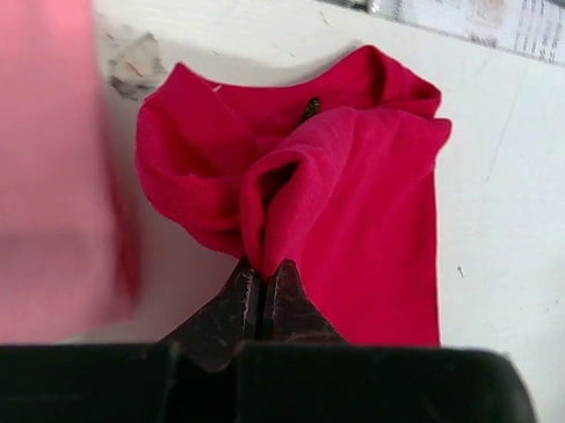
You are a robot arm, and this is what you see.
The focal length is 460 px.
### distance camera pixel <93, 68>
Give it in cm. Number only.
18.8

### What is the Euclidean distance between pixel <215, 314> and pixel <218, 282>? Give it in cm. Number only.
14.9

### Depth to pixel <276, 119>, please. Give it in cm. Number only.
23.5

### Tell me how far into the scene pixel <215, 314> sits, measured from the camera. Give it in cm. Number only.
9.6

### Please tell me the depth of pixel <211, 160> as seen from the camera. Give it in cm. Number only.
16.6

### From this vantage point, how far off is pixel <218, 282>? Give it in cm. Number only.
24.2

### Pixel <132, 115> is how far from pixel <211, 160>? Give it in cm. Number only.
6.8

